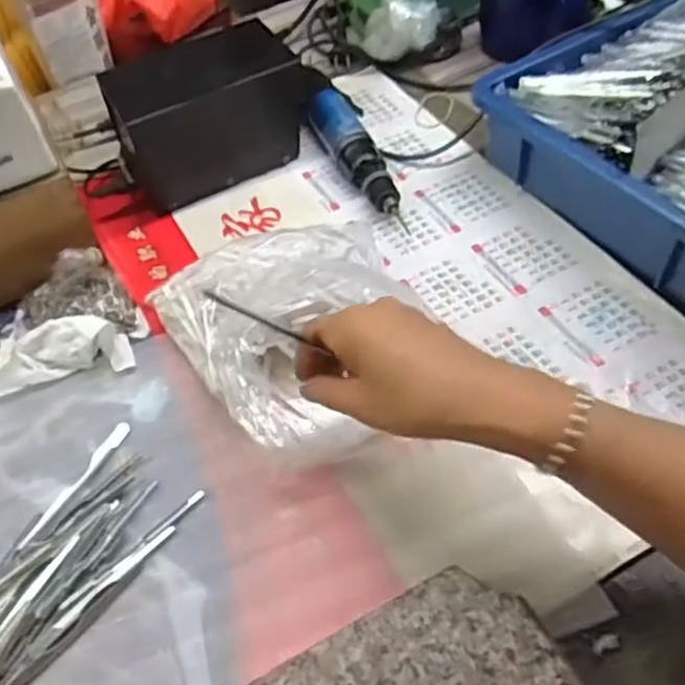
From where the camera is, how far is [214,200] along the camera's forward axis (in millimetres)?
614

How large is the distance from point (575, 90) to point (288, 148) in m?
0.26

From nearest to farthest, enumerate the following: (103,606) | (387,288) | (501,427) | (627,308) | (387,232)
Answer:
(501,427) → (103,606) → (387,288) → (627,308) → (387,232)

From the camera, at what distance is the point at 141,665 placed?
37.3cm

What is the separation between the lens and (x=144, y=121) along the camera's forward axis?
564 mm

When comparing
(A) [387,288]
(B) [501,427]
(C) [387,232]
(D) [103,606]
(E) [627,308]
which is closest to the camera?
(B) [501,427]

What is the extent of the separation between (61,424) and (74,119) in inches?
15.71

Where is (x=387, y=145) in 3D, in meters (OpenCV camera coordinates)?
(0.043, -0.193, 0.652)

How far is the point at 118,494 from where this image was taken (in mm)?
431

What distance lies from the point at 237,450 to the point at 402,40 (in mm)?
483

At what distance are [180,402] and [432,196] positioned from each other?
0.968ft

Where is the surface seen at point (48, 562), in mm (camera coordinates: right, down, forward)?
(-180, 135, 398)

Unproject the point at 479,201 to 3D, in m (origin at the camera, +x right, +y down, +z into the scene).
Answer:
(0.121, -0.125, 0.598)

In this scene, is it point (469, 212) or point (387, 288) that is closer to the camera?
point (387, 288)

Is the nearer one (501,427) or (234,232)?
(501,427)

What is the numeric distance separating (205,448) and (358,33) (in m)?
0.55

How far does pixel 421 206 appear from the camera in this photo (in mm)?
597

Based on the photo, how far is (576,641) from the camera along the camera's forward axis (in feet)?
1.24

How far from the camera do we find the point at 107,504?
1.396 ft

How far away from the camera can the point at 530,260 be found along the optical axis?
0.55 metres

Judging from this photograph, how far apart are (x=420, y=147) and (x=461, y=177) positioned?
0.06 metres

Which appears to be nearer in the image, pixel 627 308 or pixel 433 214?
pixel 627 308

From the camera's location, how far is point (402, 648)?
34.5 cm
